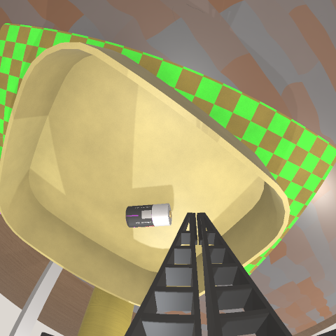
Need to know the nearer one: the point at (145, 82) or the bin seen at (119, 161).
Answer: point at (145, 82)
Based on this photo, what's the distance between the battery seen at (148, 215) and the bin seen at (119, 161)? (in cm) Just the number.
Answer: 6.9
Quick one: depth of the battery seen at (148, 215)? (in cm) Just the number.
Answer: 23.4
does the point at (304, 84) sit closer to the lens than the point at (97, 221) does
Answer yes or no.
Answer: Yes.
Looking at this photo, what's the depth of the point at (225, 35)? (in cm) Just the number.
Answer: 17.2
